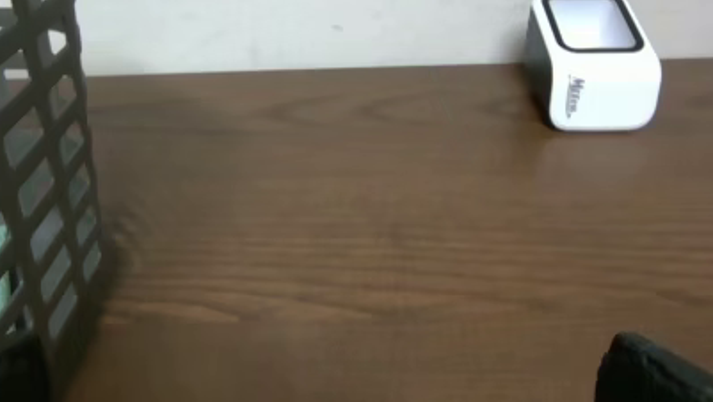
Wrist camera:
Prompt: Quick one: depth of the point at (x=244, y=191)? I need it in m. Tell me briefly.
Response: About 0.423 metres from the camera.

Prompt: From the camera, how far is the point at (x=651, y=95)? I need it in m. Tell me briefly.
Response: Roughly 0.478 metres.

Prompt: From the point at (x=61, y=329), how far is the point at (x=404, y=105)? I need it in m. Answer in a sentence.
Response: My estimate is 0.356 metres.

Prompt: depth of the point at (x=61, y=329)
I need it in m. Tell me briefly.
Response: 0.264 metres, roughly.

Prompt: farther from camera: the point at (x=351, y=50) than the point at (x=504, y=141)? (Y/N)
Response: Y

Prompt: The point at (x=552, y=285) to the point at (x=504, y=141), how far? I need it in m. Answer in a sentence.
Response: I'd say 0.164 metres.

Prompt: Please compute the straight-line distance between the point at (x=244, y=191) and the point at (x=651, y=95). I need it in m. Tell me briefly.
Response: Just about 0.336 metres.

